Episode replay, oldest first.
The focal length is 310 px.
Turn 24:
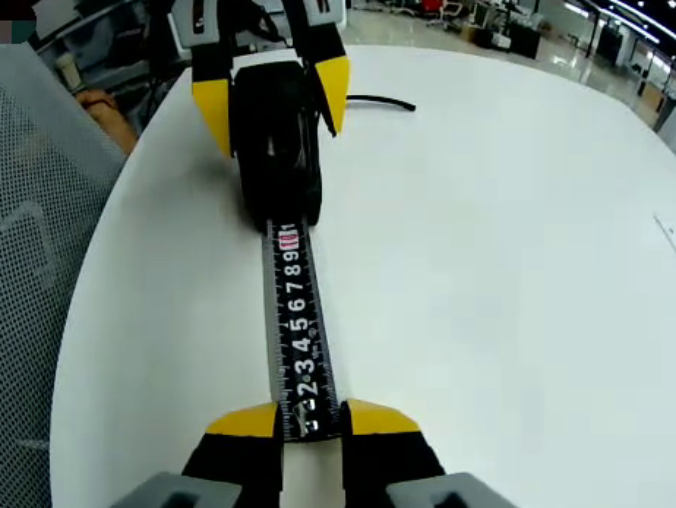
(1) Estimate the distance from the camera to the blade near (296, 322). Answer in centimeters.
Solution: Around 13.6 centimeters.
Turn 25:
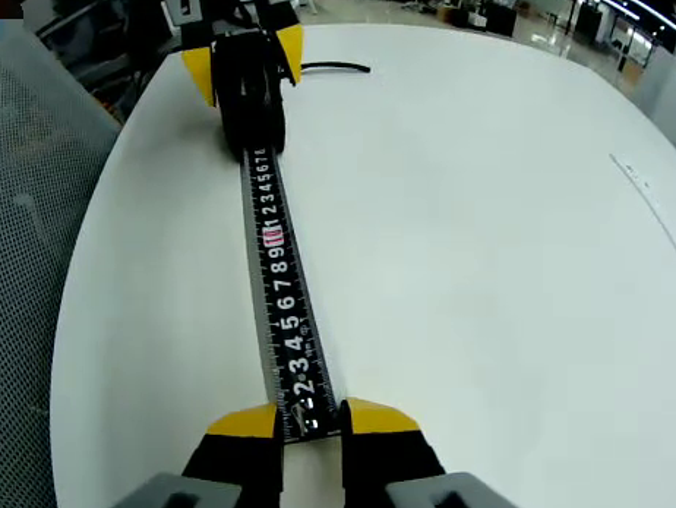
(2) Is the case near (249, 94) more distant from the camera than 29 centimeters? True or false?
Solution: false
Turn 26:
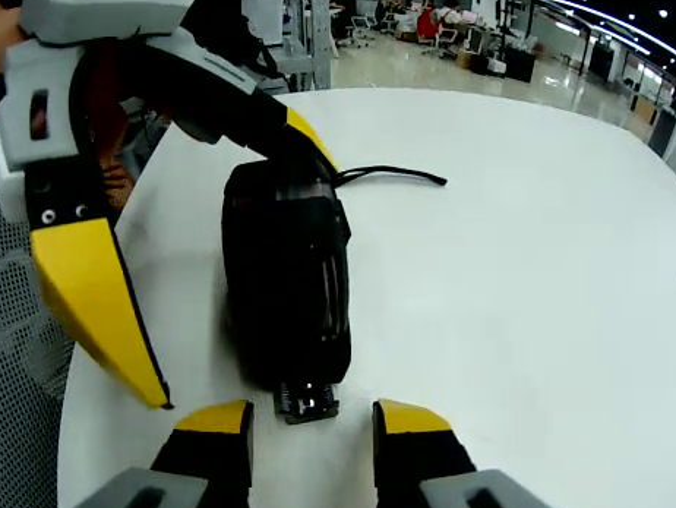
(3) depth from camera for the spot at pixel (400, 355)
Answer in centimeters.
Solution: Maybe 15.4 centimeters.
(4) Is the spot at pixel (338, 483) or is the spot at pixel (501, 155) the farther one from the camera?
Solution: My answer is the spot at pixel (501, 155).
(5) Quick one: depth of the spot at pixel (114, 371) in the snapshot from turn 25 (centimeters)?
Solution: It's roughly 12.7 centimeters from the lens.
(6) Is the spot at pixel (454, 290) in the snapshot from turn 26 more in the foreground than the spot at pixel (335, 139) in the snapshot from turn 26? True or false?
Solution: true
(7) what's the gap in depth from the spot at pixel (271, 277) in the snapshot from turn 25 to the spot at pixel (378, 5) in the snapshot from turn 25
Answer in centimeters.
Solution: About 336.4 centimeters.
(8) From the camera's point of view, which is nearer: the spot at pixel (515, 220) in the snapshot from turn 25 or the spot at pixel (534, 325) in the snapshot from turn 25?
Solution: It looks like the spot at pixel (534, 325) in the snapshot from turn 25 is nearer.
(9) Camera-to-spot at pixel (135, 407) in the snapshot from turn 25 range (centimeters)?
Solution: 11.8 centimeters, roughly.
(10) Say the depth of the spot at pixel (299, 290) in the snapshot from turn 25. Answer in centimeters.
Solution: Roughly 14.9 centimeters.
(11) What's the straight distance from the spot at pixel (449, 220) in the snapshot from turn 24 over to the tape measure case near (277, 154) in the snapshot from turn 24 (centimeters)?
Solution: The distance is about 12.0 centimeters.
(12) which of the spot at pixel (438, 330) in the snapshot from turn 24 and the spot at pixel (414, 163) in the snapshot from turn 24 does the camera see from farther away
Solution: the spot at pixel (414, 163) in the snapshot from turn 24
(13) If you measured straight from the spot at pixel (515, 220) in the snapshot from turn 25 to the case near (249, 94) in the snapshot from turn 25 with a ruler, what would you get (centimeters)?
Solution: Estimated: 20.3 centimeters.
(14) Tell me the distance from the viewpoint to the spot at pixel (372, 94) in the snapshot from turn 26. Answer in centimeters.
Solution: It's about 41.7 centimeters away.
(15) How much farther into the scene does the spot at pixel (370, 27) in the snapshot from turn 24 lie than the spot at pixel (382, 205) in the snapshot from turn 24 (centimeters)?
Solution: 306.8 centimeters more distance.
